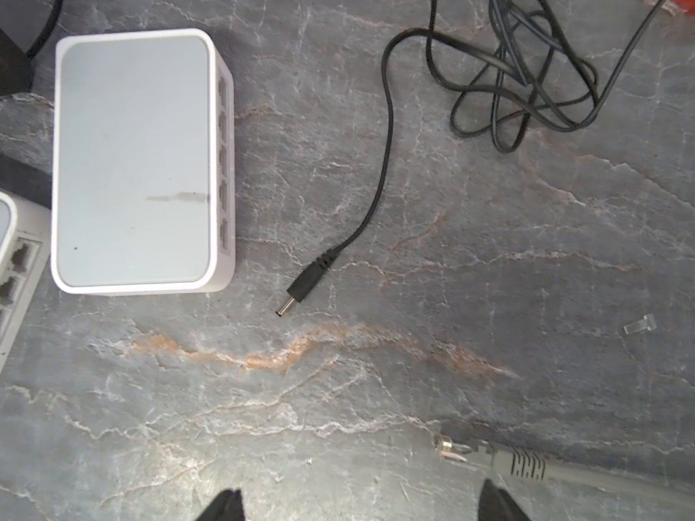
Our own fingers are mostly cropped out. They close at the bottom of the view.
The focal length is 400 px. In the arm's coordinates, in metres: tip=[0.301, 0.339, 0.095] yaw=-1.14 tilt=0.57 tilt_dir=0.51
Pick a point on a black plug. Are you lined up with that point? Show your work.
Black plug: pixel (314, 272)
Going straight down, the gripper lands at: (367, 426)
Gap right in the image ≈ -0.022 m
Gap up in the image ≈ 0.064 m
Image right, in the arm's axes = (cos(yaw), sin(yaw)) = (cos(-1.14), sin(-1.14)) = (0.418, -0.909)
Image up, in the arm's axes = (-sin(yaw), cos(yaw)) = (0.909, 0.418)
Move = gap right × image right + gap up × image up = -0.022 × (0.418, -0.909) + 0.064 × (0.909, 0.418) = (0.049, 0.047) m
New position = tip + move = (0.301, 0.339) + (0.049, 0.047) = (0.350, 0.386) m
Distance to move = √(0.049² + 0.047²) = 0.068 m
Lined up (within 0.02 m)? 0.068 ≥ 0.02, so no
